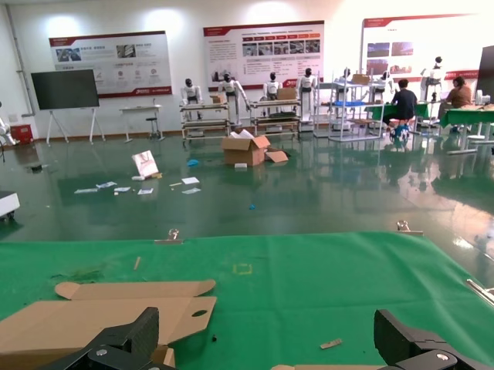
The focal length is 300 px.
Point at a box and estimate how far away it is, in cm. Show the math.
Position in the image: (239, 150)
Opposite edges: (224, 152), (264, 150)
Span in pixels = √((264 - 224)² + (152 - 150)²) = 40 px
True span ≈ 58.4 cm
Distance = focal length · true span / span in pixels = 300 · 58.4 / 40 = 438.0 cm
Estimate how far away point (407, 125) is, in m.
5.957
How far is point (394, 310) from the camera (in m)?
0.490
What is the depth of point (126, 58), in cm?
609.5
